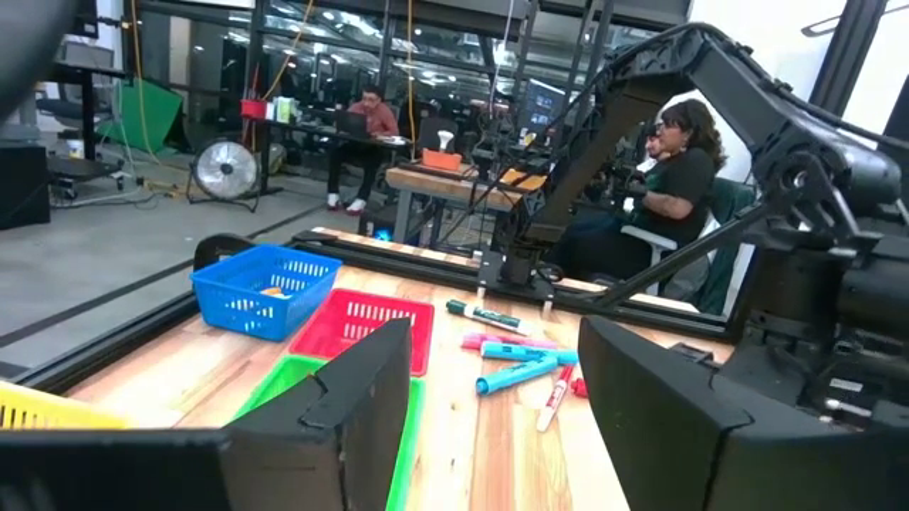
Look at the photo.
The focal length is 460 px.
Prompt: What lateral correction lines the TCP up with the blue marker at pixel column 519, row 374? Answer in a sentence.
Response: Taken left-right from the claw, the blue marker at pixel column 519, row 374 is located 0.054 meters right.

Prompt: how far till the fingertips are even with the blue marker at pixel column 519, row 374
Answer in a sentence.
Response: In the gripper's forward direction, the gap from the tips to the blue marker at pixel column 519, row 374 measures 0.323 meters.

